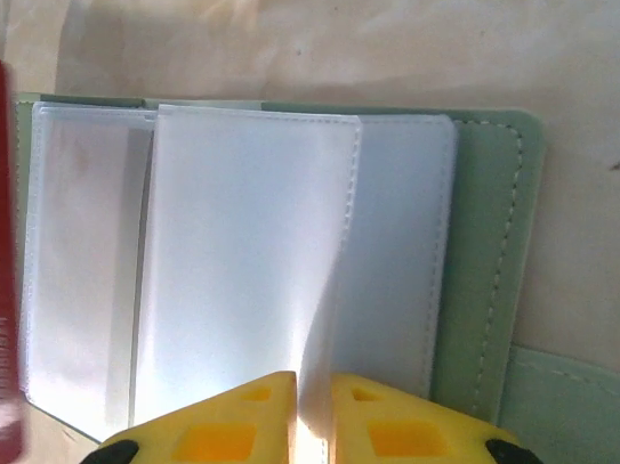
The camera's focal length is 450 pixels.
### How far is point column 284, row 39 from the card holder at pixel column 494, row 255? Use millimeters. Reply in plain English.
Approximately 67 millimeters.

### Which of the card holder at pixel column 494, row 255 and point column 78, row 227 is at the front, depth-wise? Reply in plain English.
The card holder at pixel column 494, row 255 is closest.

### Is the separation between point column 284, row 39 and the camera under 200 millimeters?
yes

### Give an estimate of the distance between point column 207, row 14 and point column 218, row 229. Use millimeters. Reply in plain English.
Somewhere around 58 millimeters.

### How far is point column 248, row 197 located from point column 385, row 448? Use millimeters. Reply in plain English.
Somewhere around 56 millimeters.

### From the camera's point of view, is point column 385, row 448 more than 100 millimeters away?
no

### Based on this photo, what's the distance between point column 78, row 227 and point column 267, row 211? Use millimeters. Reply in plain English.
Around 75 millimeters, point to point.

### Give me the depth of point column 248, row 197. Use millimeters. Reply in plain English.
Depth: 98 millimeters.

